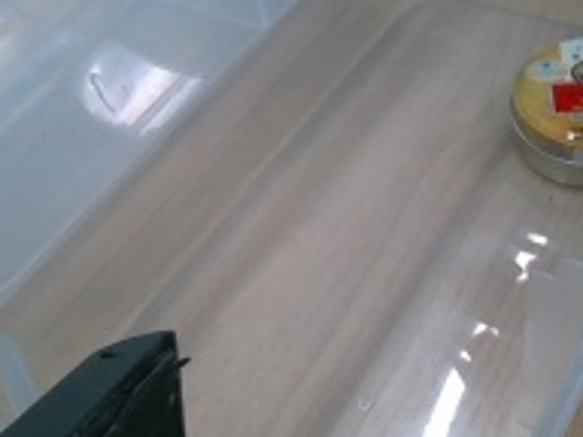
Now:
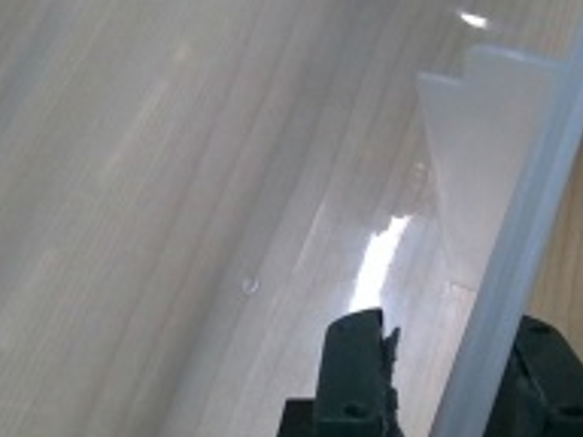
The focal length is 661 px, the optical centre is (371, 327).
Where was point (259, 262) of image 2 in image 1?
[380, 383]
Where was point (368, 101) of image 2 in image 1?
[473, 284]
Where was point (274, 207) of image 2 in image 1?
[396, 347]
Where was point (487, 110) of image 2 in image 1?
[559, 301]
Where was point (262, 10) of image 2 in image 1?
[404, 214]
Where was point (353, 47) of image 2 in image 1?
[466, 246]
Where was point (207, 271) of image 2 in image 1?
[340, 384]
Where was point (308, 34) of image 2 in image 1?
[434, 234]
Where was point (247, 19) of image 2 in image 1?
[392, 219]
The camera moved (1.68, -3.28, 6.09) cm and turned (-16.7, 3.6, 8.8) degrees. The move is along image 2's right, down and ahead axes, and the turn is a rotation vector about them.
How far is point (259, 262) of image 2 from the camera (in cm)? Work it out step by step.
In image 1: (380, 383)
Lens distortion: small
Corrected for the turn = (380, 383) rotated by (16.7, -3.6, -8.8) degrees = (332, 190)
Parallax in x = 332 - 259 = 73 px
Pixels from centre = 332 - 371 = -39 px
Depth = (focal length × move right - pixels from centre × move ahead) / parallax = (661 × 1.68 - (-39) × 6.09) / 73 = (1110.48 - (-237.51)) / 73 = 1347.99 / 73 = 18.5 cm
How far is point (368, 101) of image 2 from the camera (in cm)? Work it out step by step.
In image 1: (473, 284)
Lens distortion: small
Corrected for the turn = (473, 284) rotated by (16.7, -3.6, -8.8) degrees = (412, 69)
Parallax in x = 412 - 368 = 44 px
Pixels from centre = 412 - 371 = 41 px
Depth = (focal length × move right - pixels from centre × move ahead) / parallax = (661 × 1.68 - 41 × 6.09) / 44 = (1110.48 - 249.69) / 44 = 860.79 / 44 = 19.6 cm
